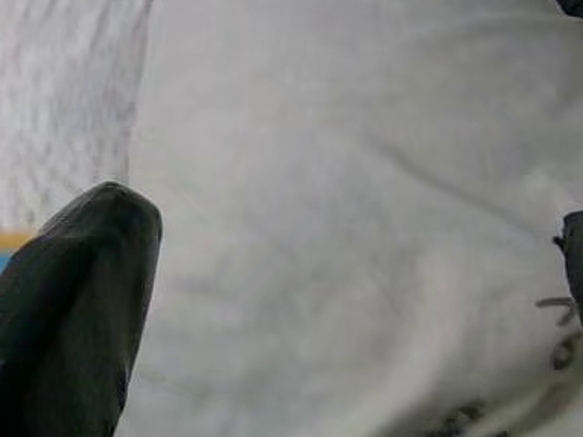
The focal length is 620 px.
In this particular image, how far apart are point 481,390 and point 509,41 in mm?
193

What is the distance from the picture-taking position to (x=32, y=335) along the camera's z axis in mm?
62

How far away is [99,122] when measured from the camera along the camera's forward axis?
0.535 metres

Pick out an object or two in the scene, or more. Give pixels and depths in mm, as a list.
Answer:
- pillow [359, 139]: 286 mm

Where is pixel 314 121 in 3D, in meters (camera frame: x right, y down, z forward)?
(0.011, -0.047, 0.297)

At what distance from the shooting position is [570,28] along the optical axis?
0.355 m

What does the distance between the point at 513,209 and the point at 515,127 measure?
0.163 ft

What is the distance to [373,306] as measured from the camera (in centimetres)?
25.2

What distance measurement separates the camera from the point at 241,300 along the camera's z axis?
0.263m

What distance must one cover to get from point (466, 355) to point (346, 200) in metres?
0.081

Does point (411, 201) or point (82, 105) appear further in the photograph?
point (82, 105)

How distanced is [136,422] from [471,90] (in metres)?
0.217

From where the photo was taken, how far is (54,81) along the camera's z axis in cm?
57.8

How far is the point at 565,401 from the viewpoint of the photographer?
0.788ft

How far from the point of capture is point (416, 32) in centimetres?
33.0

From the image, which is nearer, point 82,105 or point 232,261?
point 232,261

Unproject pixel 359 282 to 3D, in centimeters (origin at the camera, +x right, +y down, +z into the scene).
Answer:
(2.8, 2.6, 25.6)

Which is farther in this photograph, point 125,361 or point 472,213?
point 472,213
